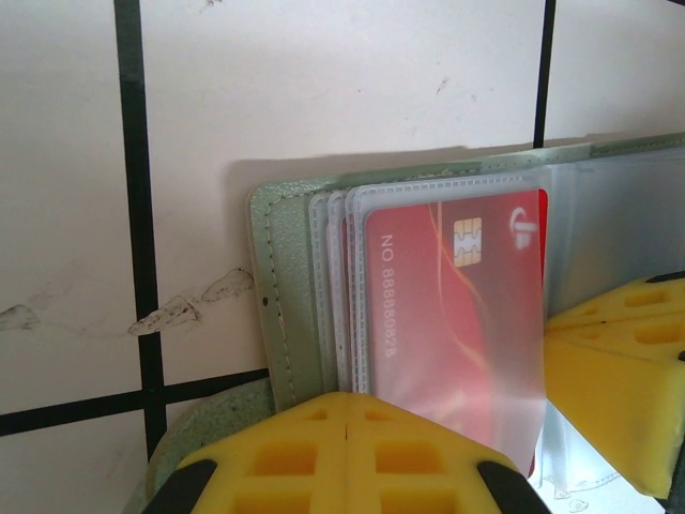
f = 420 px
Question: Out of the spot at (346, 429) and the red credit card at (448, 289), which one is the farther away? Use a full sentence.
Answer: Between the red credit card at (448, 289) and the spot at (346, 429), the one that lies farther from the camera is the red credit card at (448, 289).

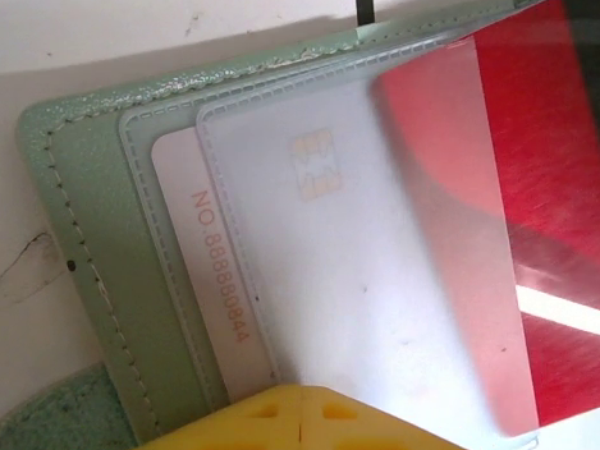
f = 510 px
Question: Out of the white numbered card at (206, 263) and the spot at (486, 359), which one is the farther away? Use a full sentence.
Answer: Between the spot at (486, 359) and the white numbered card at (206, 263), the one that lies farther from the camera is the spot at (486, 359).

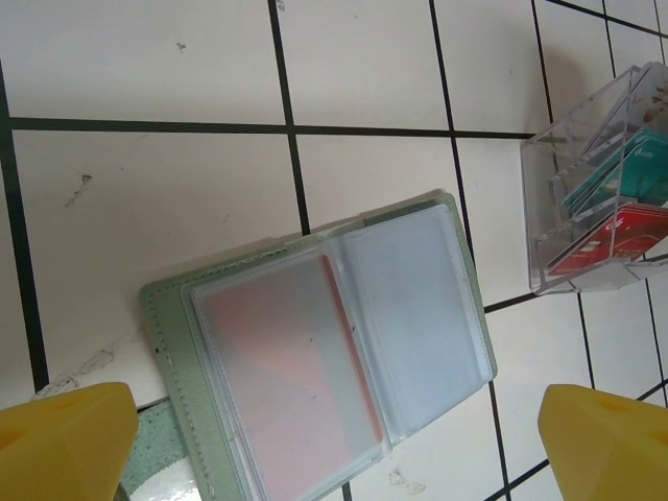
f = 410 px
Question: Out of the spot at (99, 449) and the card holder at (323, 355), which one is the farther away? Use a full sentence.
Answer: Between the card holder at (323, 355) and the spot at (99, 449), the one that lies farther from the camera is the card holder at (323, 355).

